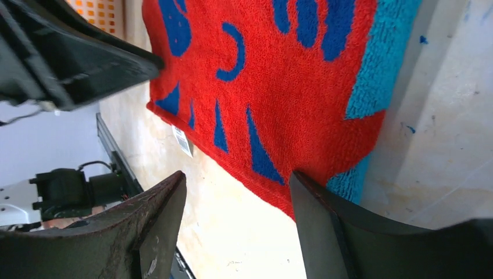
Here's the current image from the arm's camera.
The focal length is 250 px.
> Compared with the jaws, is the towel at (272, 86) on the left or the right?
right
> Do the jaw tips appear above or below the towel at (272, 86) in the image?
below
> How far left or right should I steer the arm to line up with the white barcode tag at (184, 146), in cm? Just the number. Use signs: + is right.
-6.5
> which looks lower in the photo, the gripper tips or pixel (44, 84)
the gripper tips
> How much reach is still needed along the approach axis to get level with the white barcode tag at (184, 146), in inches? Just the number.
3.7
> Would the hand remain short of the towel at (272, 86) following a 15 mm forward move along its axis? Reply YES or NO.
YES
